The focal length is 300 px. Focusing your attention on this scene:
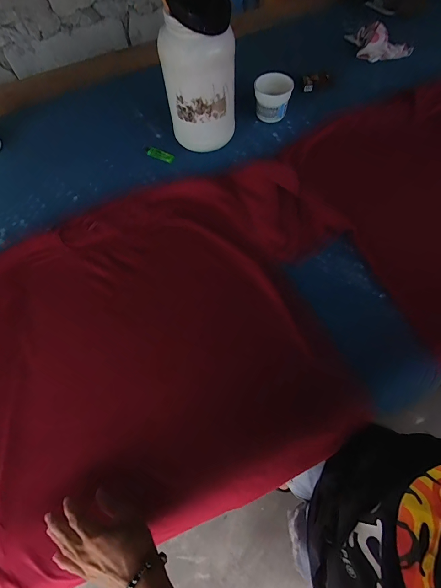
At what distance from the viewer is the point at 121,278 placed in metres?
0.60

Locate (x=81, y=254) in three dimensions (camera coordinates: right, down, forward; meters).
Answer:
(-0.287, -0.082, 0.612)

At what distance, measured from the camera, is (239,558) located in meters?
1.08

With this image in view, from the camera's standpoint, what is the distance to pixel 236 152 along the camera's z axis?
72.1 centimetres

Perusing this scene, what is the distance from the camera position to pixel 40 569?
0.41 m

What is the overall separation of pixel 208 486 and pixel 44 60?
130.6cm

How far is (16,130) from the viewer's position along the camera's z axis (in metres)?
0.79

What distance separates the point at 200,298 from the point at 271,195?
0.837 feet

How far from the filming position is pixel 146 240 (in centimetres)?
62.0

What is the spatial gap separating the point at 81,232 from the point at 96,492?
1.579ft

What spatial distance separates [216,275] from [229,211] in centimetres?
14.9

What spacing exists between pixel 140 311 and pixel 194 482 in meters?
0.31

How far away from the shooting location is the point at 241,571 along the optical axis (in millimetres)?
1067

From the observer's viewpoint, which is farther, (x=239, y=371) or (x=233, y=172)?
(x=233, y=172)

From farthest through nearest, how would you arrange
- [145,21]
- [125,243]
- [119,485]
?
1. [145,21]
2. [125,243]
3. [119,485]

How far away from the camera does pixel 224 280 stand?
0.58 m

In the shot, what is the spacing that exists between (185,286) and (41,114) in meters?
0.68

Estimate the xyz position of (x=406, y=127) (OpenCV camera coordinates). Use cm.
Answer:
(50.3, -44.9, 79.9)

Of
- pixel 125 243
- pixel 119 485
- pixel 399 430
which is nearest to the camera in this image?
pixel 119 485

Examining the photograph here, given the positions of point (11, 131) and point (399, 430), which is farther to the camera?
point (11, 131)

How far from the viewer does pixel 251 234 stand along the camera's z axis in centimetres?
60.7

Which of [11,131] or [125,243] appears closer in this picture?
[125,243]

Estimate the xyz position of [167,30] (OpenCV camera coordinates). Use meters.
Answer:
(-0.097, -0.479, 0.539)
